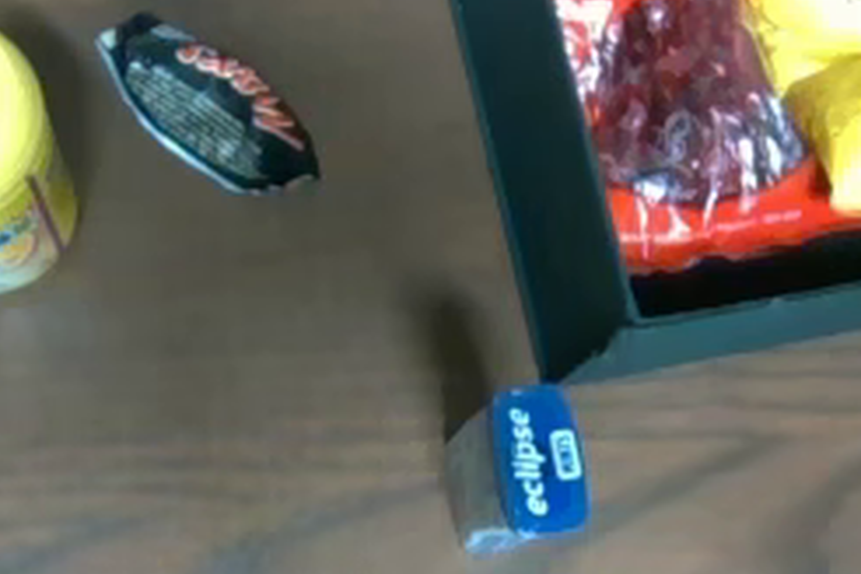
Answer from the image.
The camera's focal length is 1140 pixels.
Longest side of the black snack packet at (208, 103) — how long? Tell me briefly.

It comes to about 0.080 m.

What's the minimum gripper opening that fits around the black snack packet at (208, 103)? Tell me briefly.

Best guess: 0.035 m.

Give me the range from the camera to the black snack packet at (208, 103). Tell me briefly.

Depth: 0.374 m.

